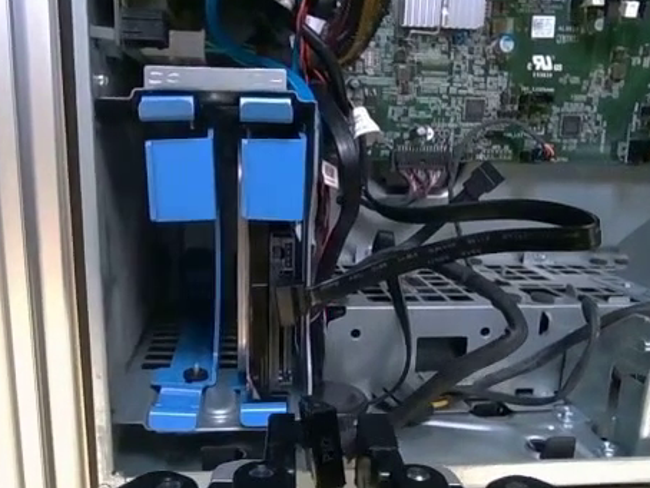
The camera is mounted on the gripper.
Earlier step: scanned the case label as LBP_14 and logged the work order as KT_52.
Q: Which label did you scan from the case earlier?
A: LBP_14
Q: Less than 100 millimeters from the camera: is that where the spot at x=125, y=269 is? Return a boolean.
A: False
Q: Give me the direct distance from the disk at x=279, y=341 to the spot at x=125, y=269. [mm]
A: 72
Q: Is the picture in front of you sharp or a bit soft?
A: A bit soft
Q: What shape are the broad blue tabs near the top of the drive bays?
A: They are flat and roughly rectangular.
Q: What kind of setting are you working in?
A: I'm working inside an open computer case, with a circuit board, metal panels and cables in view.
